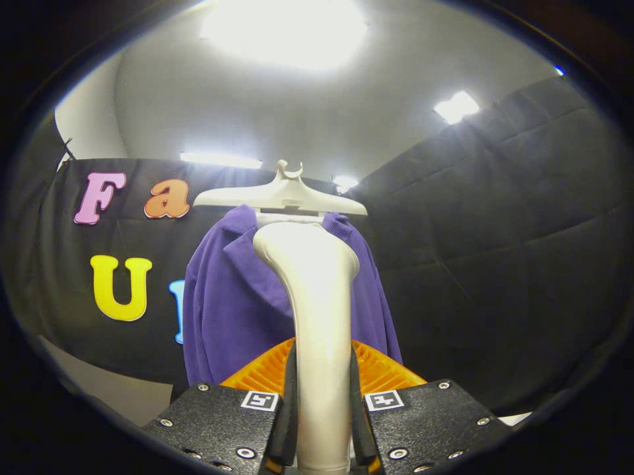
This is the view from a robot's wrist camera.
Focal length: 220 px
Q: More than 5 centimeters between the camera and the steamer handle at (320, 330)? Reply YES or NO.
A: YES
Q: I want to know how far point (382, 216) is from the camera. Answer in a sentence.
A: The camera is 99.3 centimeters from point (382, 216).
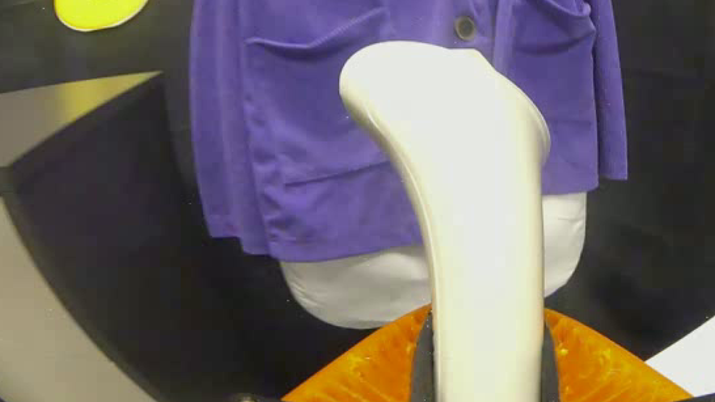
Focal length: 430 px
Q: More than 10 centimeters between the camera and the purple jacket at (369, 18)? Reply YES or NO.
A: YES
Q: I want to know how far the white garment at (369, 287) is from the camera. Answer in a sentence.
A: The camera is 41.9 centimeters from the white garment at (369, 287).
